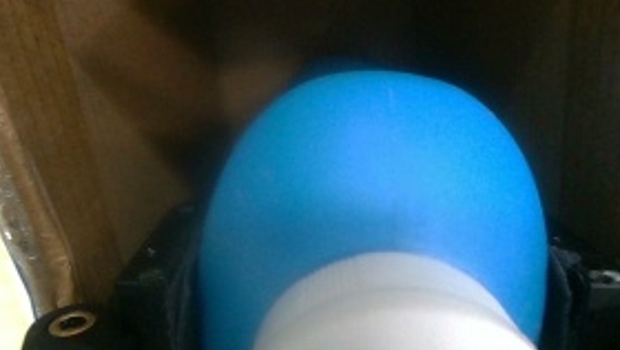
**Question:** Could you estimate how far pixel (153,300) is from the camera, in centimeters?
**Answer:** 7.1 cm.

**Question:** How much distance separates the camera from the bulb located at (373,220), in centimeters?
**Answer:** 7.1 cm.

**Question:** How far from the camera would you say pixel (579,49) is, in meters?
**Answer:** 0.090 m.

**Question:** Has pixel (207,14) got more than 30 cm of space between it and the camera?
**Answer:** No.

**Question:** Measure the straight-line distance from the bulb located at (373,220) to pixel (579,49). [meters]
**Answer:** 0.054 m.

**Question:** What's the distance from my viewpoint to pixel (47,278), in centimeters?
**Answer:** 6.7 cm.

